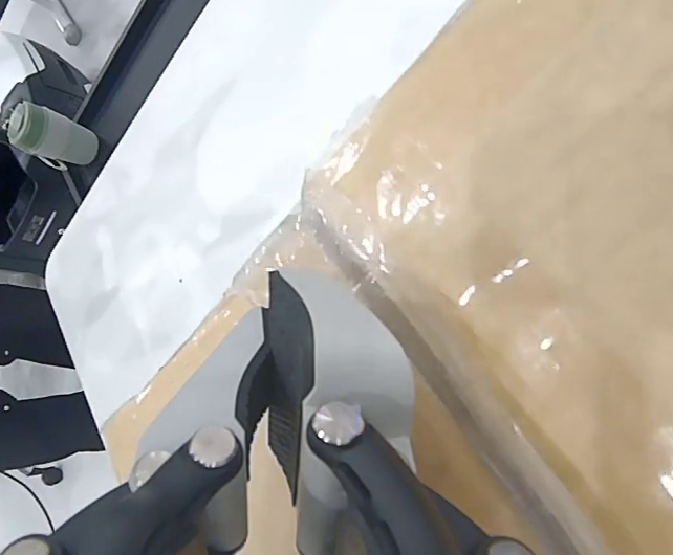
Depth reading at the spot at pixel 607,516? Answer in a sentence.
In this image, the depth of the spot at pixel 607,516 is roughly 8.5 cm.
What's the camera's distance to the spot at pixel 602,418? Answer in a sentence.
The photo places the spot at pixel 602,418 at a depth of 8.7 cm.
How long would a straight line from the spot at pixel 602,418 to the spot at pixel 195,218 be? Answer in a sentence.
The spot at pixel 602,418 and the spot at pixel 195,218 sit about 35.2 cm from each other.
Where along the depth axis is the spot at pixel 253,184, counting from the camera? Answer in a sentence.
The depth of the spot at pixel 253,184 is 36.6 cm.
